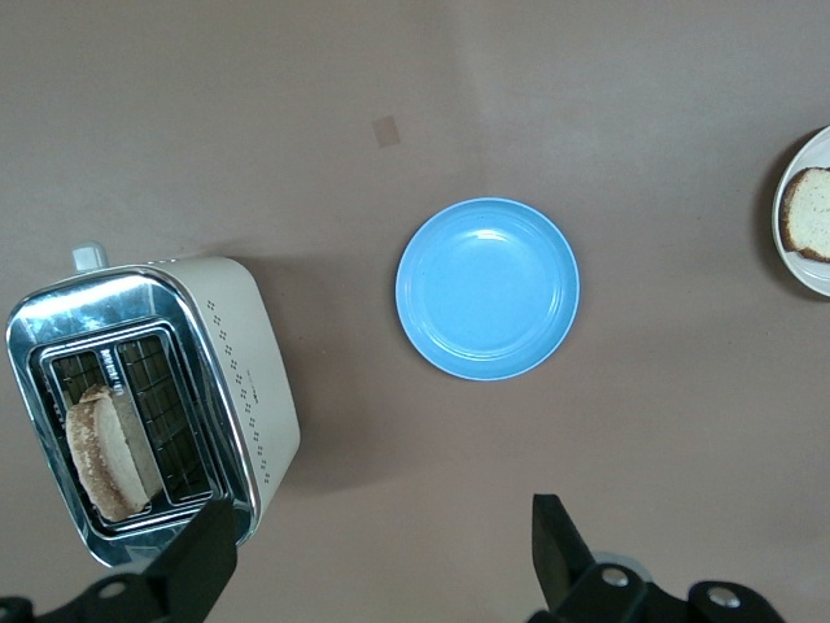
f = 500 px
Operator: Would the toaster appear on the right or left if this photo were shown mirrored? Answer in JSON.
Robot: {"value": "right"}
Operator: Poking the toaster so it moves away from the image's vertical centre line: left or right side? Answer in JSON.
Robot: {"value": "right"}
